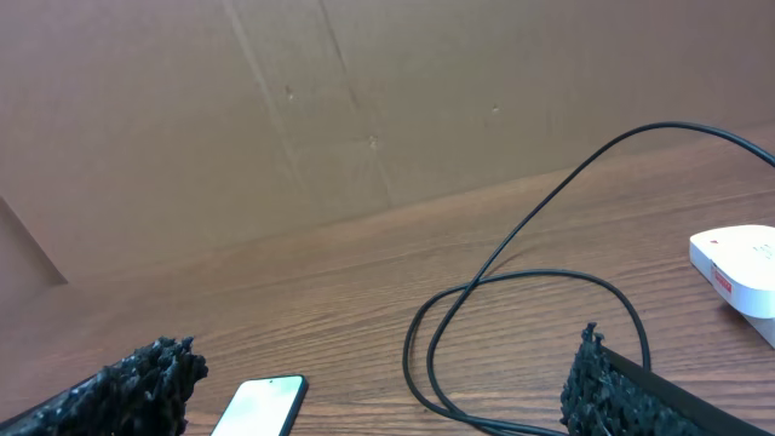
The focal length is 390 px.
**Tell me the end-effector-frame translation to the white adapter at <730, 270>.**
22.7cm to the right / 6.8cm down / 14.8cm forward.

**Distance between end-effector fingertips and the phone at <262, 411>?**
30.1cm.

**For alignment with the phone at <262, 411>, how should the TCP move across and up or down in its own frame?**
10.7cm to the left / 22.6cm down.

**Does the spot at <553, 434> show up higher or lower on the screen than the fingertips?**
Lower.

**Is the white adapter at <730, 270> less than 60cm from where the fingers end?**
Yes.

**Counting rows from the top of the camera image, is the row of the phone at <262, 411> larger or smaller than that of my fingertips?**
Larger.

